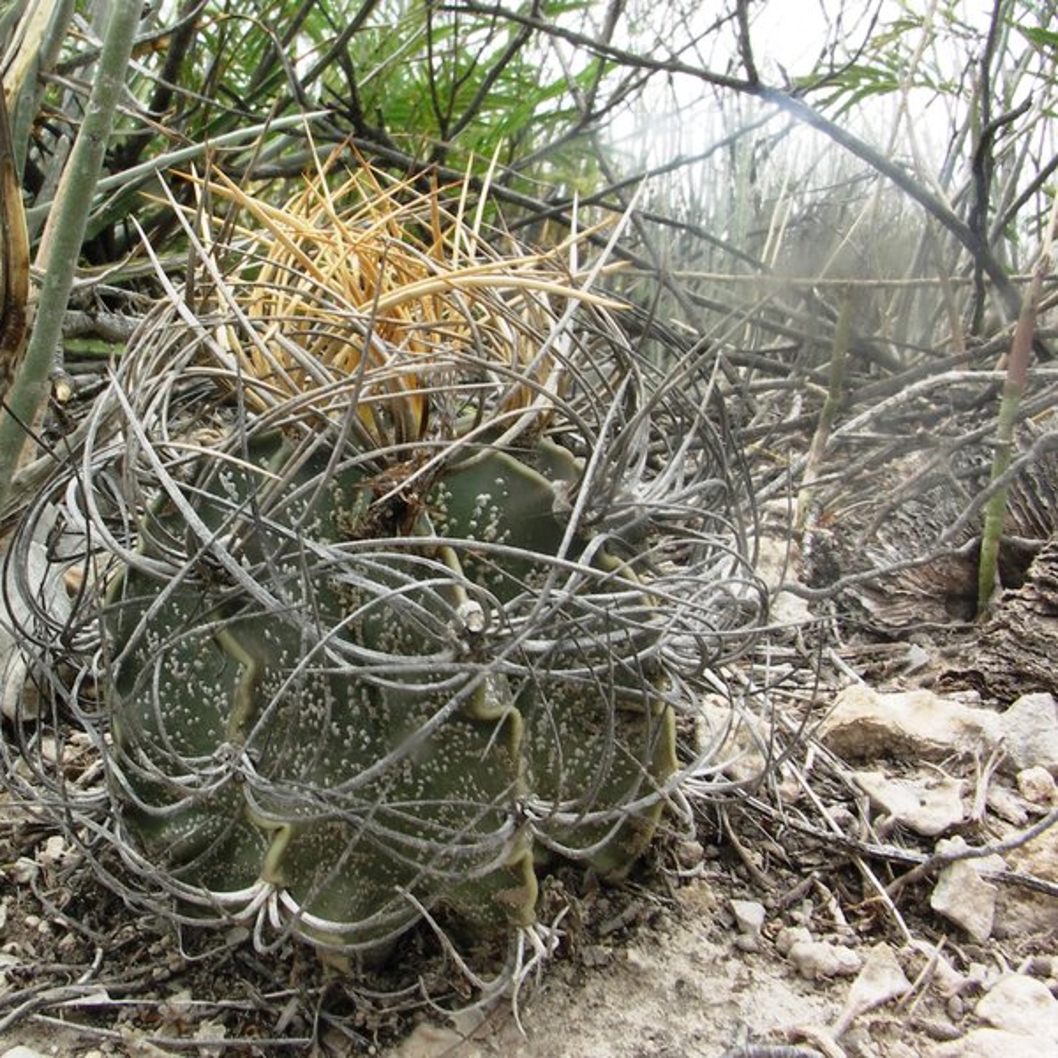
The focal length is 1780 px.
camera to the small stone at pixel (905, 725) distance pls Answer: 500 mm
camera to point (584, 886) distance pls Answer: 435 mm
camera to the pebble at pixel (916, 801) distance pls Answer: 472 mm
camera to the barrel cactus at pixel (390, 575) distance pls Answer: 395 mm
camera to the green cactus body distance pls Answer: 399 mm
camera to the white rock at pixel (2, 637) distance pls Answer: 514 mm
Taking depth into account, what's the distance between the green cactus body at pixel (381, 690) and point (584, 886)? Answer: 79 mm
